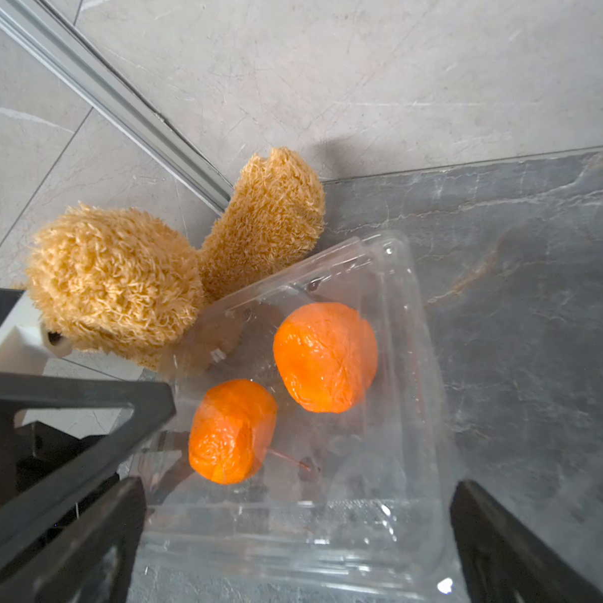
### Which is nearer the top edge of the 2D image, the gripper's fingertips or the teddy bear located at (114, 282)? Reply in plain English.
The teddy bear located at (114, 282) is nearer the top of the 2D image than the gripper's fingertips.

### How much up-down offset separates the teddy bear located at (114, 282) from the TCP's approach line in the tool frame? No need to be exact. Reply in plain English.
In the eye-in-hand camera, the up/down gap between the gripper's aim and the teddy bear located at (114, 282) is 3 centimeters up.

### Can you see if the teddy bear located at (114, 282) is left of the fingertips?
yes

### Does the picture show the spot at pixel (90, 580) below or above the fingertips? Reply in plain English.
The spot at pixel (90, 580) appears below the fingertips in the picture.

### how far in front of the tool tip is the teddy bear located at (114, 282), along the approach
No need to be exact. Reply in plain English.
The approach-axis offset between the TCP and the teddy bear located at (114, 282) is 7 centimeters.

